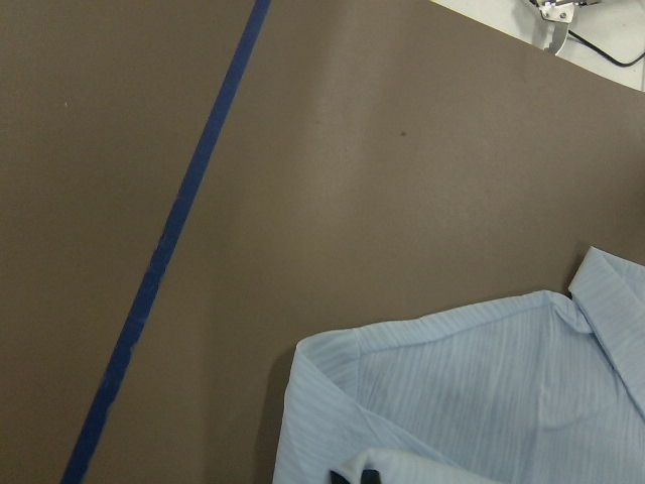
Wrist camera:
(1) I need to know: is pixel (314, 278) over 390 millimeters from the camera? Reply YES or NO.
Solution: NO
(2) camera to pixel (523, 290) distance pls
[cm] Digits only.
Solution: 31.7
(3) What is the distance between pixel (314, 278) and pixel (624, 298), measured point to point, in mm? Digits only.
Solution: 224
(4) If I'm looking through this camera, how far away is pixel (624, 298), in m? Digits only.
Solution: 0.332
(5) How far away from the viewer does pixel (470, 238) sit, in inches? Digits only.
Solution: 12.5
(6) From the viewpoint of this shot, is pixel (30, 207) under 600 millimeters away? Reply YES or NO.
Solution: YES
